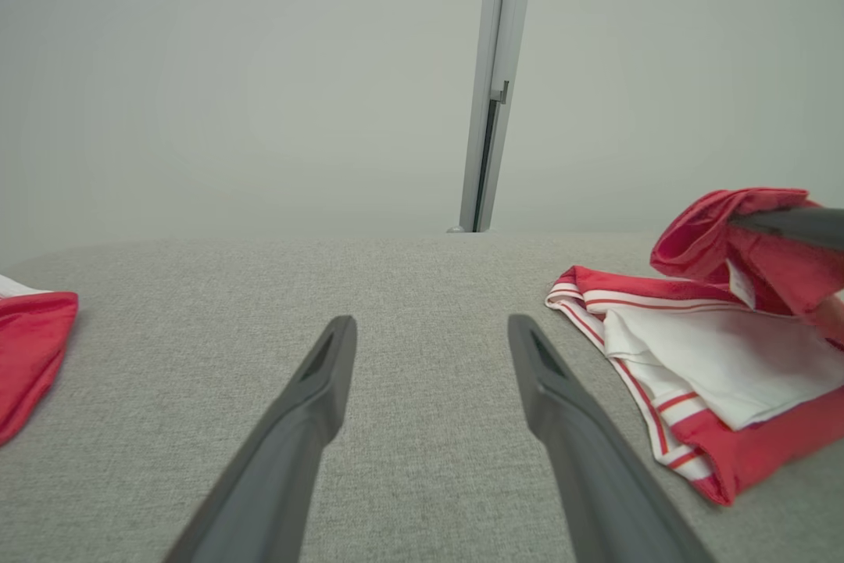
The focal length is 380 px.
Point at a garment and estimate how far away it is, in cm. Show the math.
Position in the image: (751, 270)
Edges: (665, 232), (816, 449)
Apparent size = √((816 − 665)² + (449 − 232)²) = 264 px
Actual size ≈ 14.7 cm
Depth = focal length × actual size / apparent size = 380 × 14.7 / 264 = 21.2 cm
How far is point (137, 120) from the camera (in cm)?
58.6
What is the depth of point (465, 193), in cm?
75.2
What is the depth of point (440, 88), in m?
0.64
